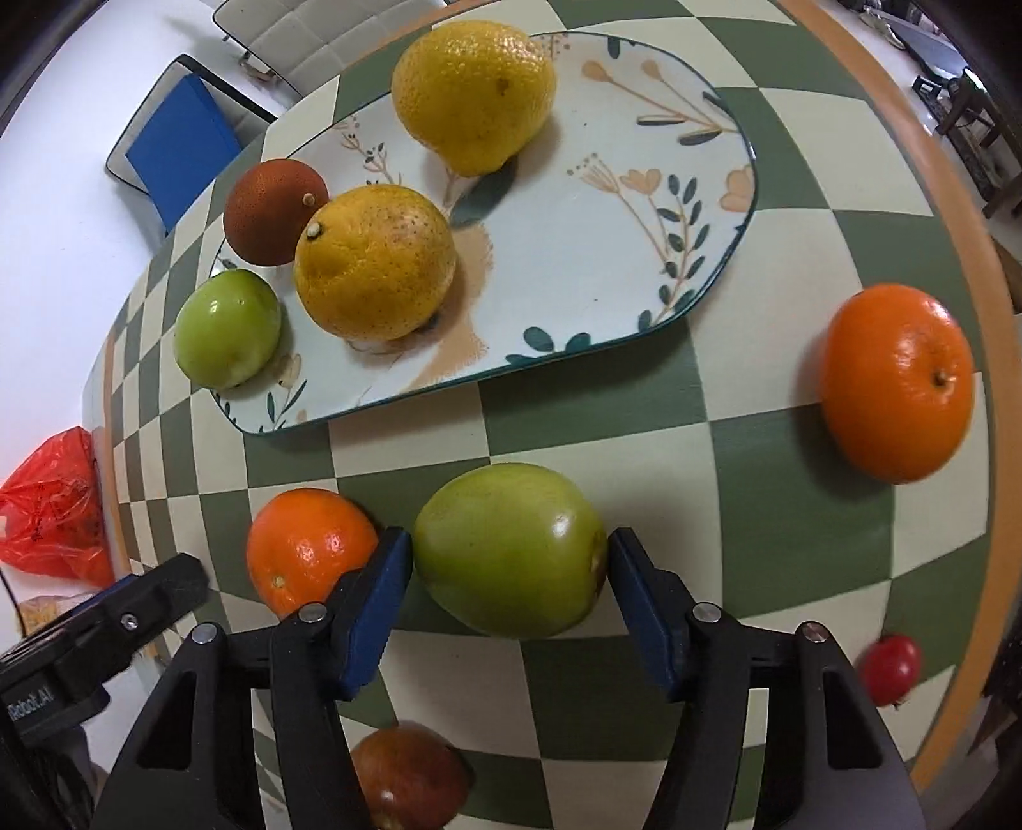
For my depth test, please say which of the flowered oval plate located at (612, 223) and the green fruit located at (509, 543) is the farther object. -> The flowered oval plate
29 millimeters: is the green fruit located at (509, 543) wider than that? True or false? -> True
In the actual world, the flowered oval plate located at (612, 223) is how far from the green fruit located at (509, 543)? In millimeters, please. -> 112 millimeters
